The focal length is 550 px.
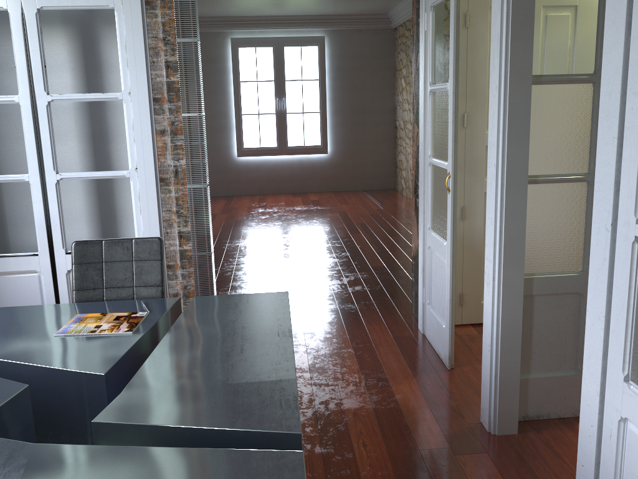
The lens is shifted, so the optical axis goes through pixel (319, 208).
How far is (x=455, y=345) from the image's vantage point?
3.49 m

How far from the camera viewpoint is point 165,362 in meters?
1.90

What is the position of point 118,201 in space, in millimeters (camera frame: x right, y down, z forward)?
(-1271, -47, 3489)

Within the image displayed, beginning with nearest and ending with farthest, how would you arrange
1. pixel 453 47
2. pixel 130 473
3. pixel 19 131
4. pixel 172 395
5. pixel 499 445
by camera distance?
1. pixel 130 473
2. pixel 172 395
3. pixel 499 445
4. pixel 453 47
5. pixel 19 131

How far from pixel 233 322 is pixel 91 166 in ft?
5.78

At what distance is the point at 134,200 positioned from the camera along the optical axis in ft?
10.3

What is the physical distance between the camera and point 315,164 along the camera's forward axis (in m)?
9.80

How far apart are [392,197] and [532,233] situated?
6607mm

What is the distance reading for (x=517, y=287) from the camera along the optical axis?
2415 millimetres

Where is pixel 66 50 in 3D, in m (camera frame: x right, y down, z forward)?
(-1.51, -0.94, 3.30)

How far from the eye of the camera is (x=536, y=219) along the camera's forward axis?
2483 millimetres

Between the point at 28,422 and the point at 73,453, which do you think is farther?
the point at 28,422

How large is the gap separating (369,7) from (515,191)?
6.95m

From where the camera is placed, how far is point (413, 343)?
3.54 metres

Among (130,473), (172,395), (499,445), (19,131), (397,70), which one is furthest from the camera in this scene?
(397,70)

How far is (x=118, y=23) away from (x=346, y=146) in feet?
23.0

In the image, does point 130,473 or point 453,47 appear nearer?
point 130,473

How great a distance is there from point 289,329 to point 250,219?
557cm

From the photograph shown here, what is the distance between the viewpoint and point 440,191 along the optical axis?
3227 mm

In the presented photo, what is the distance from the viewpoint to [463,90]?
11.5ft

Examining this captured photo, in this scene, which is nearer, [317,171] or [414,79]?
[414,79]

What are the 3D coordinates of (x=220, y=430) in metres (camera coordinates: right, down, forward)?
(-0.27, 0.60, 1.50)

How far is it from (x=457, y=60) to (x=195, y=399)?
2113mm
